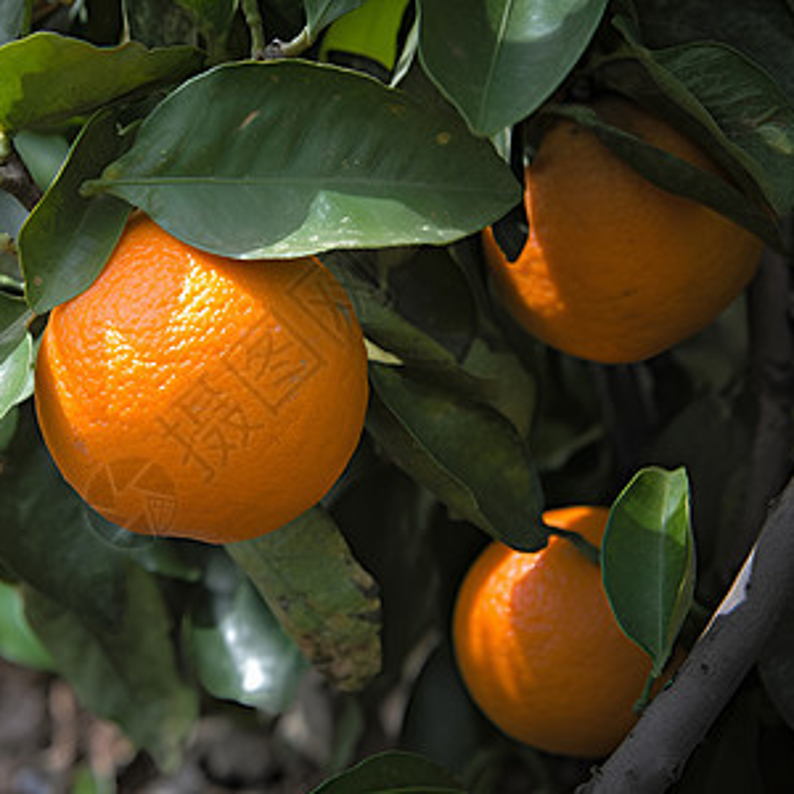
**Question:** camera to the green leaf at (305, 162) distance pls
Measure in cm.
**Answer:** Looks like 41.7 centimetres.

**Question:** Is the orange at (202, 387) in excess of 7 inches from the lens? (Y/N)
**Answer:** Y

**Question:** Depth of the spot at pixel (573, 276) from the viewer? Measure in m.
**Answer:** Its depth is about 0.473 metres.

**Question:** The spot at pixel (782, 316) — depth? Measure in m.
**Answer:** Close to 0.540 metres.

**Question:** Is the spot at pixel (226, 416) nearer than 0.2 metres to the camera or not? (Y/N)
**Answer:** N

